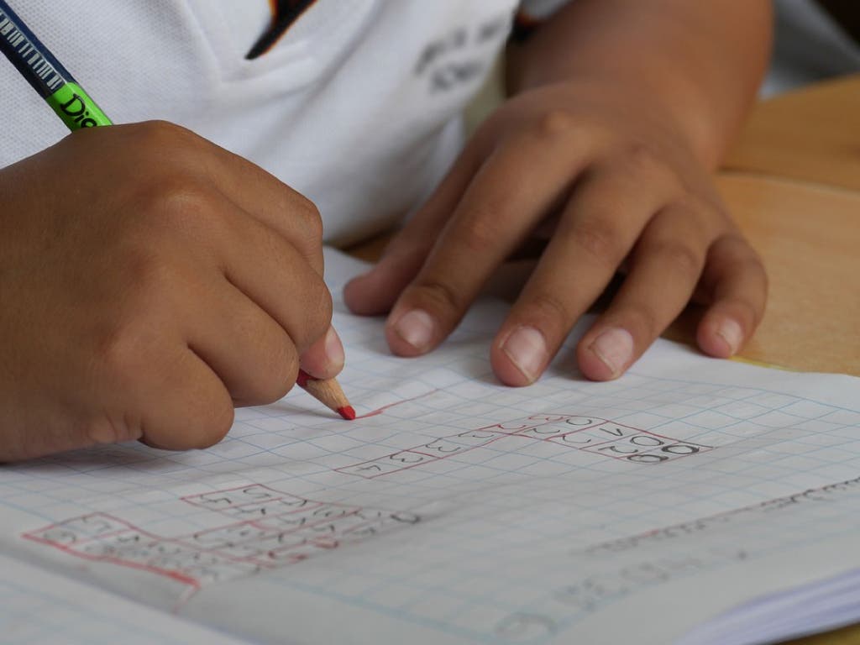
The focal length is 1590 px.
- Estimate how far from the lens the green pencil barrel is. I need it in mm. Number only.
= 297
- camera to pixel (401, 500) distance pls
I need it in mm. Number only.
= 265
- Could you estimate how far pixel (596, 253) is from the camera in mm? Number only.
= 346
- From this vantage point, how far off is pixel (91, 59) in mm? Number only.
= 343
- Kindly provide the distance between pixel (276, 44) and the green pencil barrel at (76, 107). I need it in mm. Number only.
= 82
